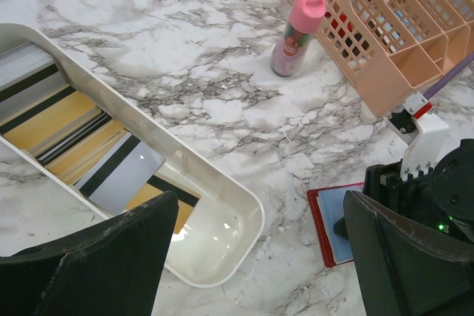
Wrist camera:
side shift to align with the white tray at (211, 181): 6.6 centimetres left
the credit cards at (52, 122) fingertip range: 29.9 centimetres
TCP to the pink-capped bottle at (296, 39) along tool axis: 30.1 centimetres
end effector lateral offset to the pink-capped bottle at (296, 39): 3.8 centimetres right
the white tray at (211, 181) camera depth: 33.0 centimetres
